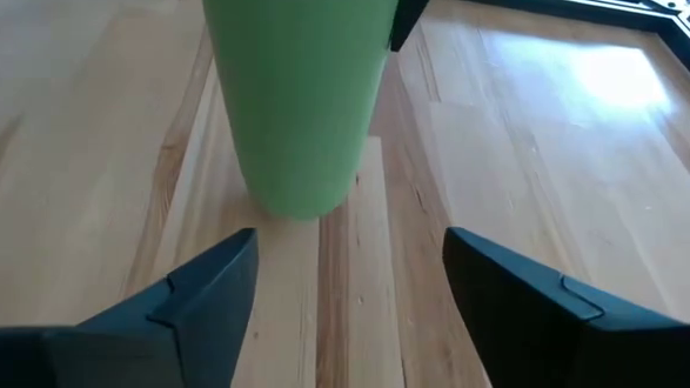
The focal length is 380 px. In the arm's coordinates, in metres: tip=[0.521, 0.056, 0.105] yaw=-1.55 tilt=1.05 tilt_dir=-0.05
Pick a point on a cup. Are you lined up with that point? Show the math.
Cup: pixel (296, 82)
Spot straight below the gripper: (315, 347)
Offset right in the picture ≈ -0.021 m
Offset up in the picture ≈ 0.069 m
Picture right, in the arm's axes = (cos(yaw), sin(yaw)) = (cos(-1.55), sin(-1.55)) = (0.021, -1.000)
Picture up, in the arm's axes = (-sin(yaw), cos(yaw)) = (1.000, 0.021)
Move = offset right × picture right + offset up × picture up = -0.021 × (0.021, -1.000) + 0.069 × (1.000, 0.021) = (0.069, 0.022) m
Target = tip + move = (0.521, 0.056) + (0.069, 0.022) = (0.590, 0.078) m
Distance to move = √(0.069² + 0.022²) = 0.072 m
Lined up (within 0.02 m)? 0.072 ≥ 0.02, so no
